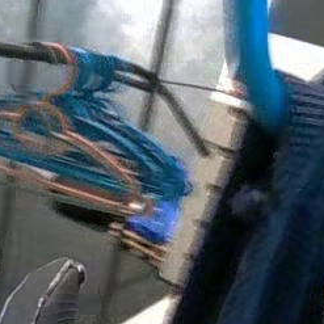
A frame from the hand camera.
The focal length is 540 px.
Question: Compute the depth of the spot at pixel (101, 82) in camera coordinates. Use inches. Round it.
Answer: It's roughly 28 in from the lens.

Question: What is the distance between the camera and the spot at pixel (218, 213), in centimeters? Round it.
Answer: Close to 10 cm.

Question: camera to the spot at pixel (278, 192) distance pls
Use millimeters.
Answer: It's 92 mm away.

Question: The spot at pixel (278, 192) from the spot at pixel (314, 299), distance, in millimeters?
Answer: About 20 mm apart.

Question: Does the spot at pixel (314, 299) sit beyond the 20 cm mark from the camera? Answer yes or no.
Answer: No.

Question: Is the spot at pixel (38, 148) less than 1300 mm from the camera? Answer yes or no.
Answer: Yes.

